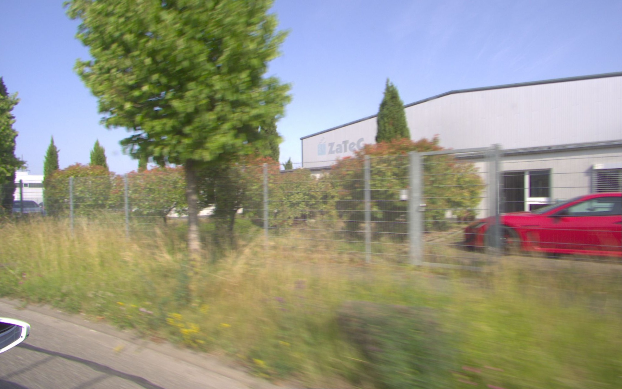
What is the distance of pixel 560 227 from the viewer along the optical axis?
21.4 feet

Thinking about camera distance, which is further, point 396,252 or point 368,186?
point 396,252

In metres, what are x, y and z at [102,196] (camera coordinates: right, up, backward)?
(-7.27, 0.12, -11.05)

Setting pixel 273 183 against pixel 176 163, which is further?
pixel 273 183

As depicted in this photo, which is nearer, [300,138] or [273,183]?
[273,183]

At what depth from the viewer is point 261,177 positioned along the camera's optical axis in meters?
8.09

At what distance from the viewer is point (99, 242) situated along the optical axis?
6115 millimetres

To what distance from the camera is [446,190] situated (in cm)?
826

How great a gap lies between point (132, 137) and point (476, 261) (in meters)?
6.40

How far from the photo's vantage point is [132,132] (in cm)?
441

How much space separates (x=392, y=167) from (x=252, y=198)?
4.13 metres

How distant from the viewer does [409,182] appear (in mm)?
7207

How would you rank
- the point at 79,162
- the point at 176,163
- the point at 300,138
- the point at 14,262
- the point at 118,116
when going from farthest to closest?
the point at 300,138 > the point at 79,162 > the point at 14,262 > the point at 176,163 > the point at 118,116

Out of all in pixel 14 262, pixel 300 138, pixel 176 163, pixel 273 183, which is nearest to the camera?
pixel 176 163

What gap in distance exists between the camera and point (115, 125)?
397cm

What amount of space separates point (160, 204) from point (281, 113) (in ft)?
24.0

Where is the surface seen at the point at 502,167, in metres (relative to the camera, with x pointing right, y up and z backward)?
(3.07, 0.51, -5.12)

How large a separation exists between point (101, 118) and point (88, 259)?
10.2ft

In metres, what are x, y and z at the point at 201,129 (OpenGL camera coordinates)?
(-1.26, 0.78, -3.64)

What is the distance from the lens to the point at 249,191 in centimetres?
790

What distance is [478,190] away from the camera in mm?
10277

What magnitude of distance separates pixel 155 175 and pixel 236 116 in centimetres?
700

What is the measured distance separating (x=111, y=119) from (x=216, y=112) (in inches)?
45.9
